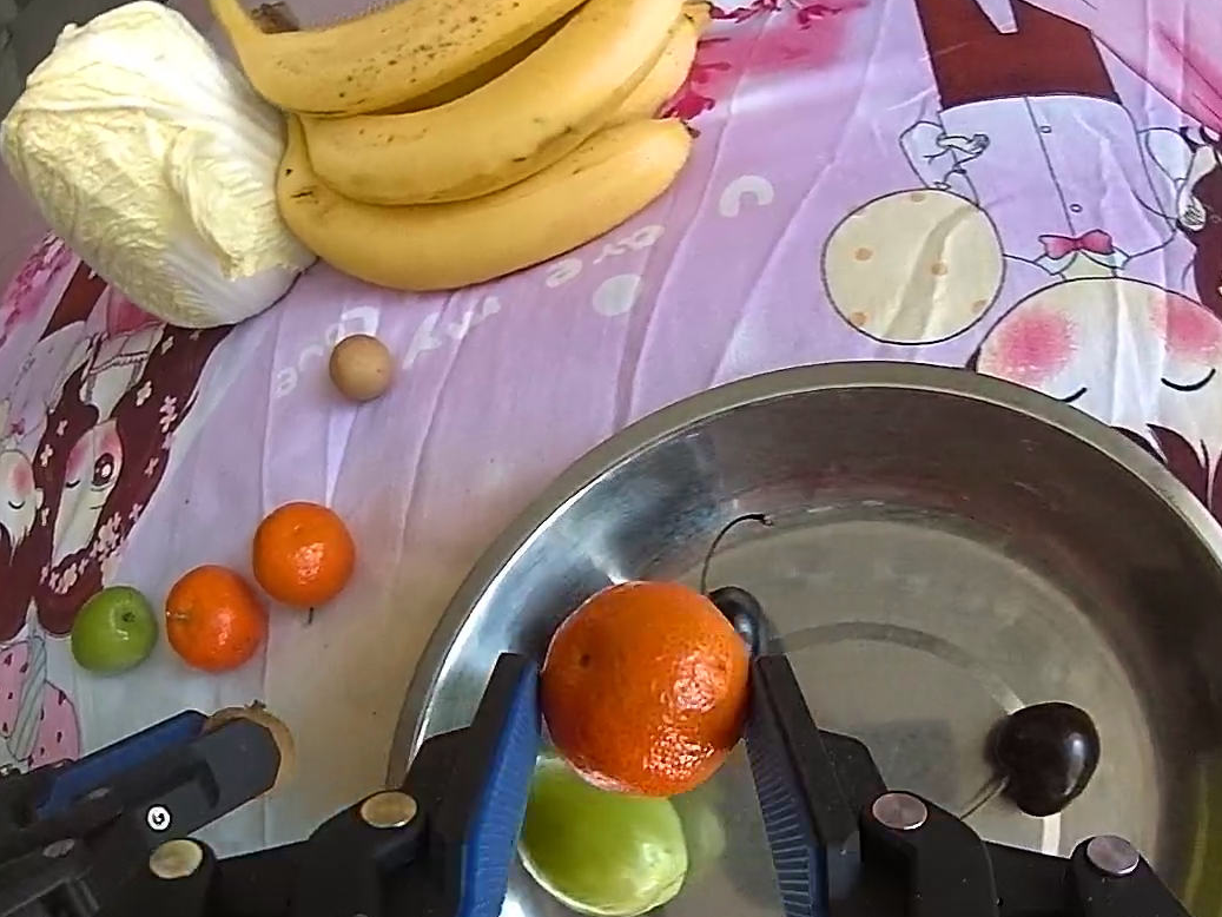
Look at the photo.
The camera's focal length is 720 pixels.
What are the coordinates, in inches, of the tangerine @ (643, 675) in a camera-centered frame with axes x forward, y left, z up? (4.3, -0.1, -1.2)
